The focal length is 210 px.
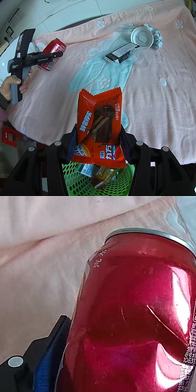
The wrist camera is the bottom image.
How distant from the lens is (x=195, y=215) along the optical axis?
264 mm

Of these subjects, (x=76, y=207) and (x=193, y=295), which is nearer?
(x=193, y=295)

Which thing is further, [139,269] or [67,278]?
[67,278]

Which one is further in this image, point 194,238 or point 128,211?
point 128,211

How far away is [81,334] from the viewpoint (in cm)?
8.3

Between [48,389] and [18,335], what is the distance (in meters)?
0.16

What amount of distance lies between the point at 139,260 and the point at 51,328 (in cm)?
16.5

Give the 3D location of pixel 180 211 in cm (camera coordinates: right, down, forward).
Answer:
(11.7, -11.8, 27.4)

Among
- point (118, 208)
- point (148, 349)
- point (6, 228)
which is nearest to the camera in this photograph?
point (148, 349)

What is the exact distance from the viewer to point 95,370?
2.95 inches

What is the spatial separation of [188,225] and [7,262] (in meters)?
0.26

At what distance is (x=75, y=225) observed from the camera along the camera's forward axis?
273 mm

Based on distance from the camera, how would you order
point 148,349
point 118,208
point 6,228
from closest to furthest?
point 148,349
point 6,228
point 118,208

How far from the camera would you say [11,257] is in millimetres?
286

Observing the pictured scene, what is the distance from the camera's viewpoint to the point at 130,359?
73mm

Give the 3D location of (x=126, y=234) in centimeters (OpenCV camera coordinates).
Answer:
(1.3, -2.8, 9.8)

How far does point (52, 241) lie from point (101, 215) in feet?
0.25

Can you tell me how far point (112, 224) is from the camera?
281 millimetres

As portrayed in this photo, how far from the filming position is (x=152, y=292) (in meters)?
0.08

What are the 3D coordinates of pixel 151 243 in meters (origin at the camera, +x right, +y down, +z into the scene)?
(0.023, -0.022, 0.089)

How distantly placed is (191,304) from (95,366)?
0.05 m

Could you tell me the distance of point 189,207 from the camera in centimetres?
27.5

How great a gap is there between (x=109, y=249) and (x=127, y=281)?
0.02 m
